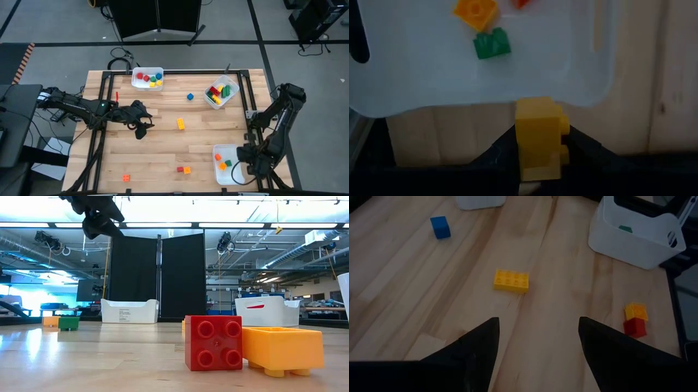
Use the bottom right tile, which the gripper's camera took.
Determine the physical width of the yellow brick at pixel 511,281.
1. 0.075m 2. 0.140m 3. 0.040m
3. 0.040m
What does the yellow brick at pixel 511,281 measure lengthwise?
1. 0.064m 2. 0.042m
1. 0.064m
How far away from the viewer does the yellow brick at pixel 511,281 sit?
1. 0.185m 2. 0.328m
2. 0.328m
